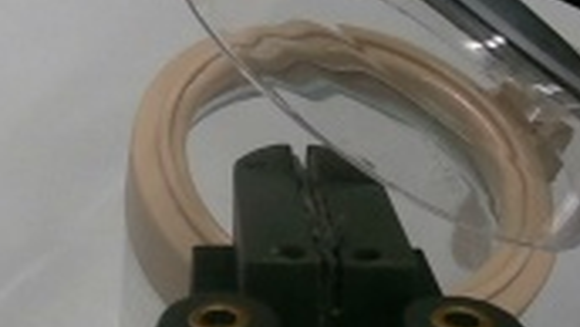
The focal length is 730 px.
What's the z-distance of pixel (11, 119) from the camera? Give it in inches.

I'd estimate 9.8 in.

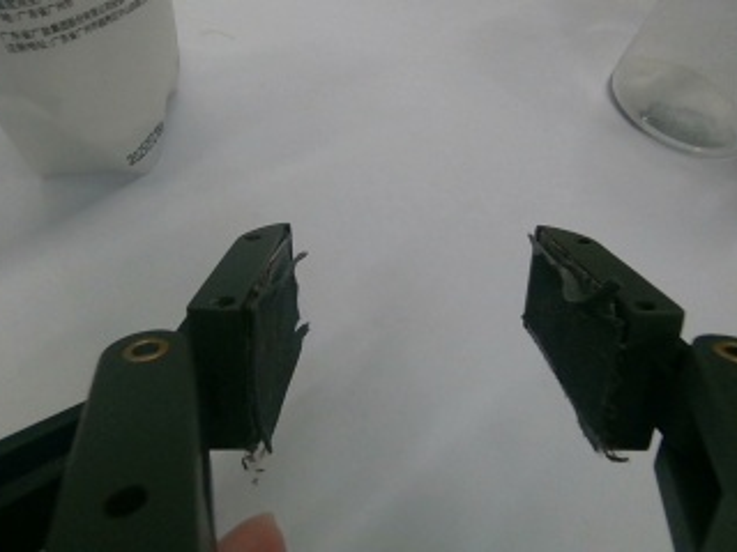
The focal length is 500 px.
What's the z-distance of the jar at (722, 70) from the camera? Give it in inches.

I'd estimate 8.4 in.

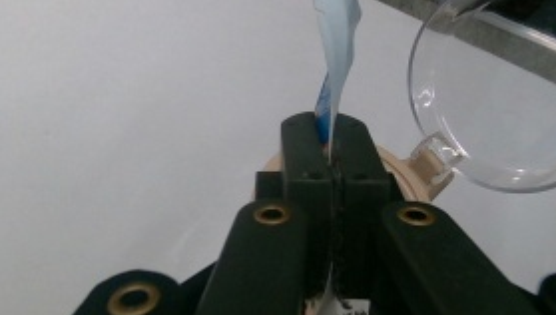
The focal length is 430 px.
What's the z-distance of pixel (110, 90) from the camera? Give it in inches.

I'd estimate 12.2 in.

